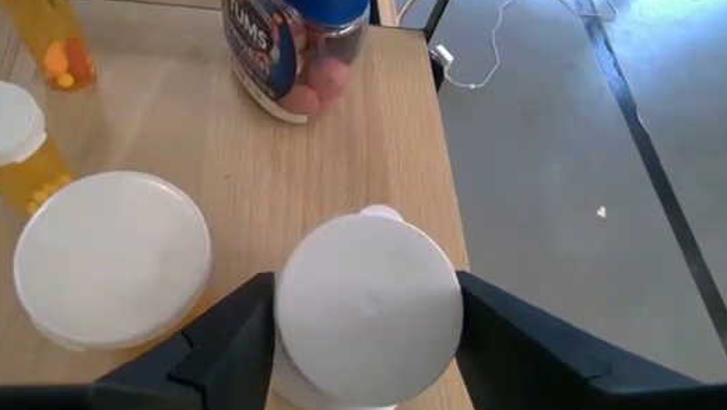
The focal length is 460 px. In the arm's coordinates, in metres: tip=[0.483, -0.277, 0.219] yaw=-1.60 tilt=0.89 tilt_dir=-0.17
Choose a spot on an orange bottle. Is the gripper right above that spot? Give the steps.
Orange bottle: pixel (2, 142)
Going straight down, the gripper lands at: (368, 289)
Gap right in the image ≈ -0.099 m
Gap up in the image ≈ 0.039 m
Image right, in the arm's axes = (cos(yaw), sin(yaw)) = (cos(-1.60), sin(-1.60)) = (-0.029, -1.000)
Image up, in the arm's axes = (-sin(yaw), cos(yaw)) = (1.000, -0.029)
Move = gap right · image right + gap up · image up = -0.099 · (-0.029, -1.000) + 0.039 · (1.000, -0.029) = (0.042, 0.098) m
Goal = tip + move = (0.483, -0.277) + (0.042, 0.098) = (0.525, -0.179) m
Distance to move = √(0.042² + 0.098²) = 0.107 m
Lined up (within 0.02 m)? 0.107 ≥ 0.02, so no
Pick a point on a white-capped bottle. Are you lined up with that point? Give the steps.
White-capped bottle: pixel (368, 302)
Going straight down, the gripper lands at: (368, 289)
Gap right in the image ≈ -0.006 m
Gap up in the image ≈ -0.010 m
Image right, in the arm's axes = (cos(yaw), sin(yaw)) = (cos(-1.60), sin(-1.60)) = (-0.029, -1.000)
Image up, in the arm's axes = (-sin(yaw), cos(yaw)) = (1.000, -0.029)
Move = gap right · image right + gap up · image up = -0.006 · (-0.029, -1.000) + (-0.010) · (1.000, -0.029) = (-0.010, 0.006) m
Goal = tip + move = (0.483, -0.277) + (-0.010, 0.006) = (0.473, -0.271) m
Distance to move = √((-0.010)² + 0.006²) = 0.012 m
Lined up (within 0.02 m)? 0.012 < 0.02, so yes
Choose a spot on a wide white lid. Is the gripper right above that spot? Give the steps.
Wide white lid: pixel (115, 252)
Going straight down, the gripper lands at: (368, 289)
Gap right in the image ≈ -0.061 m
Gap up in the image ≈ 0.007 m
Image right, in the arm's axes = (cos(yaw), sin(yaw)) = (cos(-1.60), sin(-1.60)) = (-0.029, -1.000)
Image up, in the arm's axes = (-sin(yaw), cos(yaw)) = (1.000, -0.029)
Move = gap right · image right + gap up · image up = -0.061 · (-0.029, -1.000) + 0.007 · (1.000, -0.029) = (0.009, 0.061) m
Goal = tip + move = (0.483, -0.277) + (0.009, 0.061) = (0.492, -0.216) m
Distance to move = √(0.009² + 0.061²) = 0.062 m
Lined up (within 0.02 m)? 0.062 ≥ 0.02, so no
